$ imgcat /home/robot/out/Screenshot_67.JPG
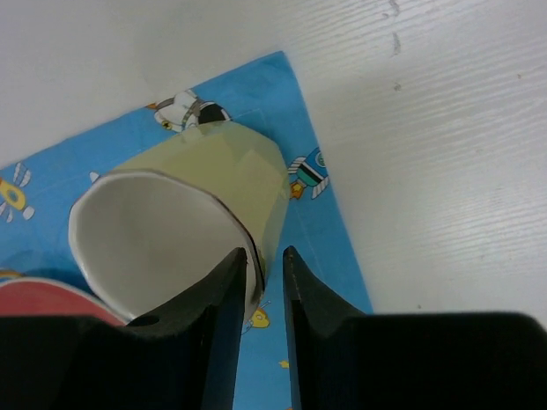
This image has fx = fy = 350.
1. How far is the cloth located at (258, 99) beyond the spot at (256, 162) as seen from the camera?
Roughly 3.5 cm.
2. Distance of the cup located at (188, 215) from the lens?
Roughly 18.8 cm.
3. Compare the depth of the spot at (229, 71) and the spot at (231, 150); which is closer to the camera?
The spot at (231, 150).
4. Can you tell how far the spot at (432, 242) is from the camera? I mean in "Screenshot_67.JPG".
Roughly 23.2 cm.
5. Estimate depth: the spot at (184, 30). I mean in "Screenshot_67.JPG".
Roughly 21.9 cm.
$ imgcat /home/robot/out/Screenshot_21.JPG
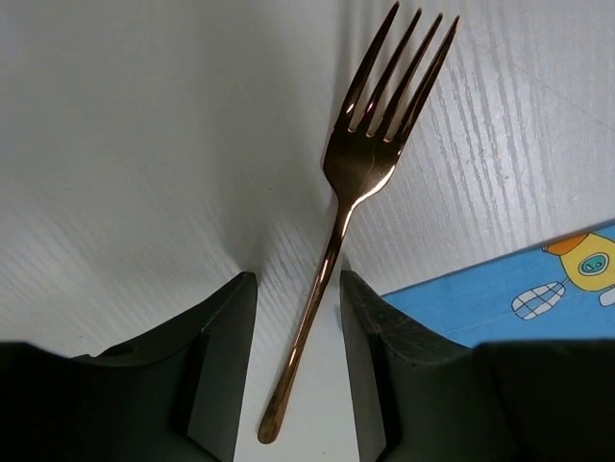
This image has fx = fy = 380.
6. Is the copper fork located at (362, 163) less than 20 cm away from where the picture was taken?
Yes.
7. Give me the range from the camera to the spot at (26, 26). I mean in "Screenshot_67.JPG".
Roughly 24.3 cm.
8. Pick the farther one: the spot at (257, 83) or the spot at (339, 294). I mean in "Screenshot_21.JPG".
The spot at (339, 294).
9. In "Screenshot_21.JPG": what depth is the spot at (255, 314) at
Roughly 14.3 cm.
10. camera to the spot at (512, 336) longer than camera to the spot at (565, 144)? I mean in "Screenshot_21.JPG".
Yes.
